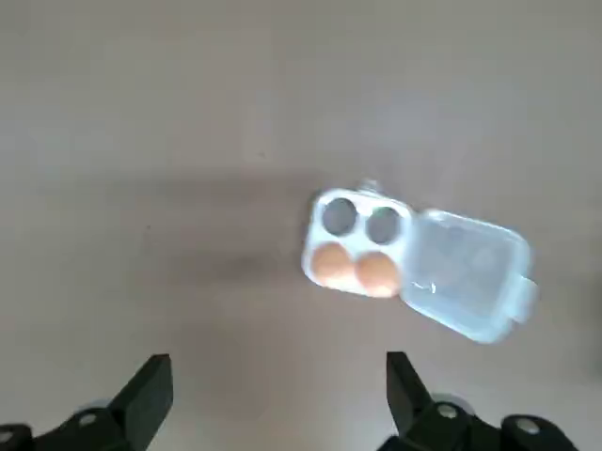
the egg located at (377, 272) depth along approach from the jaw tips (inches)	8
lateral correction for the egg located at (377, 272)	right
